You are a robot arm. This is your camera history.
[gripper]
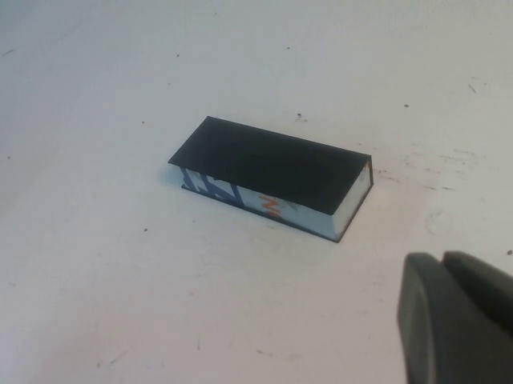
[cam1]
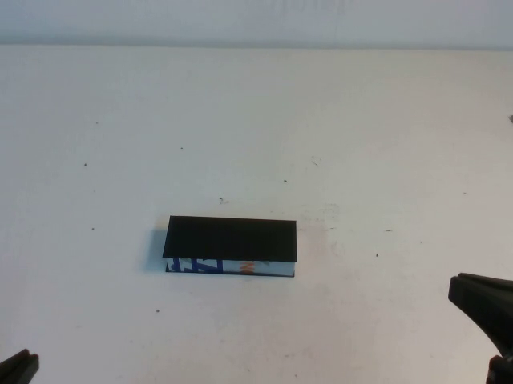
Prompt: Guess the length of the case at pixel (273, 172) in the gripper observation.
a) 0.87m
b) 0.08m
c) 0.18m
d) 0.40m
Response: c)

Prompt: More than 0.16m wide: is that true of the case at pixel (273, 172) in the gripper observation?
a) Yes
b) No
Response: b)

